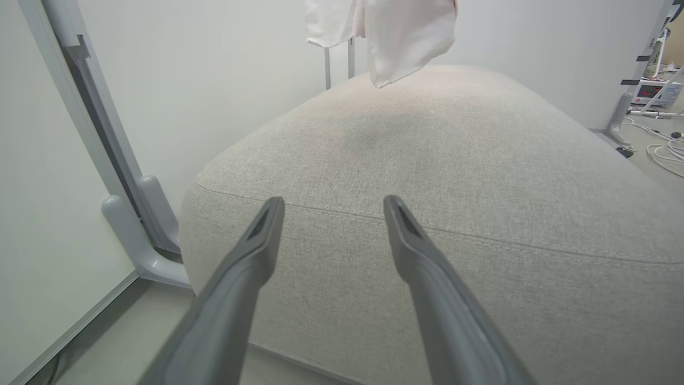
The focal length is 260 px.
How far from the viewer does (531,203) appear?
214mm

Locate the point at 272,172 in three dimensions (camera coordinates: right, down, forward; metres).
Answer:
(-0.077, -0.013, 0.289)

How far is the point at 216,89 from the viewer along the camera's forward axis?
0.69 m

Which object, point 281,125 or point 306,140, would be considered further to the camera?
point 281,125

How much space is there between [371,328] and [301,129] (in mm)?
263

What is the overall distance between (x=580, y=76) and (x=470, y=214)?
125.9 cm

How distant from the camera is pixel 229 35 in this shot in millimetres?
703

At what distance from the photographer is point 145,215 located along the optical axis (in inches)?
21.49

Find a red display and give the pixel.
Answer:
[654, 91]

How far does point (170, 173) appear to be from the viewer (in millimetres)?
594

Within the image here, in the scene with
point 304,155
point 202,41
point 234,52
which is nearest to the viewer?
point 304,155

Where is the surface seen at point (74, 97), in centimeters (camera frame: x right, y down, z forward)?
(-43.0, -14.0, 39.6)

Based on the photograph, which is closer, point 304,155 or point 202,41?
point 304,155

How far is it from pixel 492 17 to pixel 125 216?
4.389 ft

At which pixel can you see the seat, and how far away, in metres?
(481, 176), 0.243 metres

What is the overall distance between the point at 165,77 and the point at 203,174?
14.55 inches

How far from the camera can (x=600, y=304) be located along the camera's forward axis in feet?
0.59

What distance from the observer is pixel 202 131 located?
2.186 feet

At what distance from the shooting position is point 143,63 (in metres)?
0.50
